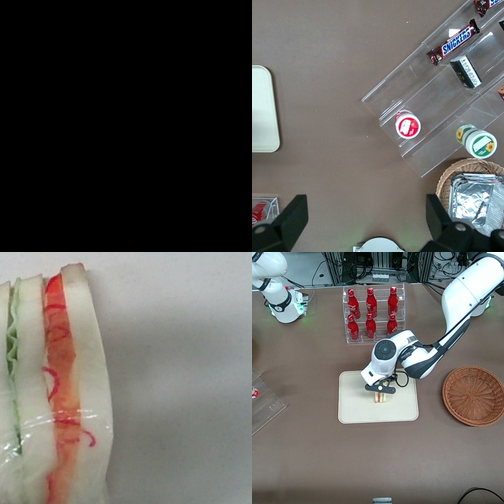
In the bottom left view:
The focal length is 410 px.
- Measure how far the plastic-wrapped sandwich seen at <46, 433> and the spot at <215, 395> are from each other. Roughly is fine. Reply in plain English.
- That's roughly 0.13 metres.
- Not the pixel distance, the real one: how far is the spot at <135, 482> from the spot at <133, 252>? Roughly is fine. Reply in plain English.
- Around 0.13 metres.
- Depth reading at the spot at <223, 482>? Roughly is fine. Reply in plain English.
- It's 0.25 metres away.
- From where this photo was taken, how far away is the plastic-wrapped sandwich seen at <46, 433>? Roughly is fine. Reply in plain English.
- The depth is 0.13 metres.
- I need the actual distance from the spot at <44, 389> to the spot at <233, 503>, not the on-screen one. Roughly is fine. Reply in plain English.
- 0.16 metres
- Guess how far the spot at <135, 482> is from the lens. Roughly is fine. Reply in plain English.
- Around 0.24 metres.
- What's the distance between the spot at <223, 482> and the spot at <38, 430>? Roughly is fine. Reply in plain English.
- Around 0.15 metres.
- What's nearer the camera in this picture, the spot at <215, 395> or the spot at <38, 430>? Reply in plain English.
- The spot at <38, 430> is closest.
